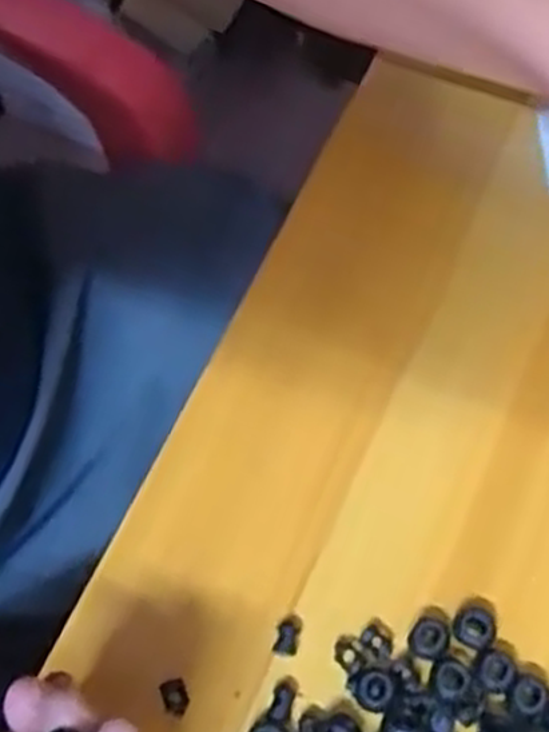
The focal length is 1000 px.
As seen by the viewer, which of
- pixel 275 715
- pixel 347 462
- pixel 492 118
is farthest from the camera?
pixel 492 118

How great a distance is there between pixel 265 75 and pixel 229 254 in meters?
0.610

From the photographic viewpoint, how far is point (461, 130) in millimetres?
469

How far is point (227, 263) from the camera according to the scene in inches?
19.64

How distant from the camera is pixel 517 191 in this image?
0.453 meters

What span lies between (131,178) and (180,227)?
0.122ft

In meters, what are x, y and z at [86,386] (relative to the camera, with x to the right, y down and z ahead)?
(-0.092, 0.010, 0.490)

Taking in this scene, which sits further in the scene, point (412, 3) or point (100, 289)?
point (100, 289)

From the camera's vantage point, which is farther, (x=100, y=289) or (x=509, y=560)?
(x=100, y=289)

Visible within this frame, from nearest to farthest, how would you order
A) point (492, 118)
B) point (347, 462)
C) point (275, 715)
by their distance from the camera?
point (275, 715), point (347, 462), point (492, 118)

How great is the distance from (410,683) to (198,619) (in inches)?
3.18

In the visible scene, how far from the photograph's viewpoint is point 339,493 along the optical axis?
39.4 cm

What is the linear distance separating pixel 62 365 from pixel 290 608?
18.7 centimetres

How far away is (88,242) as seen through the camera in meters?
0.498

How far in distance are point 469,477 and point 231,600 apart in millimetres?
105

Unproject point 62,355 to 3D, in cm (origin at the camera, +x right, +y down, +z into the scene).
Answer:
(-10.4, -0.5, 49.2)

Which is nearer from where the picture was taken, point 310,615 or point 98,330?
point 310,615

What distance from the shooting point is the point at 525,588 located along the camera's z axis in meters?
0.373

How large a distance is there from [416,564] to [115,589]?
0.374 feet

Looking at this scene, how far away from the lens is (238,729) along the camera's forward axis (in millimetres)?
353

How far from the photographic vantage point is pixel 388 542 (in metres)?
0.384

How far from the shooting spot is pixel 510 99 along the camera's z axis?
0.470m

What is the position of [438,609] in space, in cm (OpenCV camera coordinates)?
(6.2, 9.2, 37.2)
